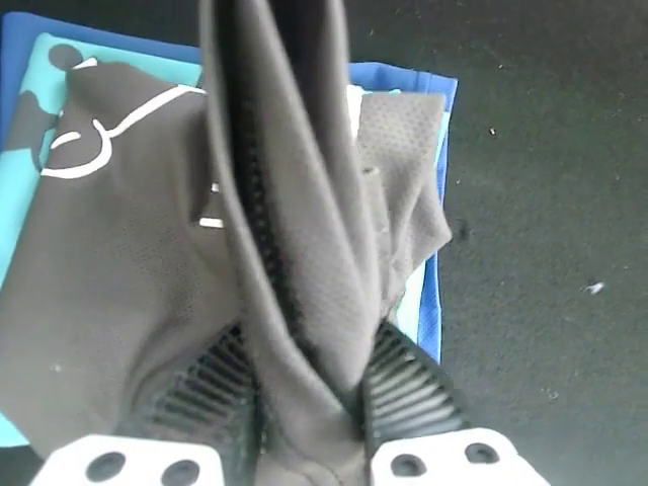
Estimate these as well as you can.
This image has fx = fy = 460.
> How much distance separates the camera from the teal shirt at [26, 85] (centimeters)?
16.8cm
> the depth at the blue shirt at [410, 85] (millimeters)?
221mm
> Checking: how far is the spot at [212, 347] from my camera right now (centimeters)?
10.0cm
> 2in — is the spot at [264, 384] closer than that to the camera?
nope
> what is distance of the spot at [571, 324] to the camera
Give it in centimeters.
26.2cm
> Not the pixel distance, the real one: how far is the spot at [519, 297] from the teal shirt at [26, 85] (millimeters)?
249mm
